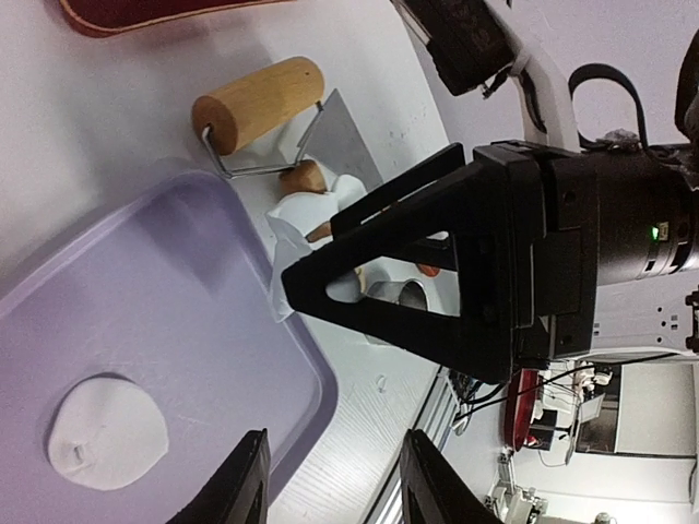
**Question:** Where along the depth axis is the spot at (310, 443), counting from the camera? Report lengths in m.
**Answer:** 0.267 meters, roughly.

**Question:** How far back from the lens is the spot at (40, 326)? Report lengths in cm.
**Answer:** The camera is 13.7 centimeters from the spot at (40, 326).

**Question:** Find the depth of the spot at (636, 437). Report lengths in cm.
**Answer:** 295.1 centimeters or so.

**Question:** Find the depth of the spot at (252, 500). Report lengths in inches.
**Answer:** Close to 2.9 inches.

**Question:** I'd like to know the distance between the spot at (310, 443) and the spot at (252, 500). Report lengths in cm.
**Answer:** Looks like 21.5 centimeters.

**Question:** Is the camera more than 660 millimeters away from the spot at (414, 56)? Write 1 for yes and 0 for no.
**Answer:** 0

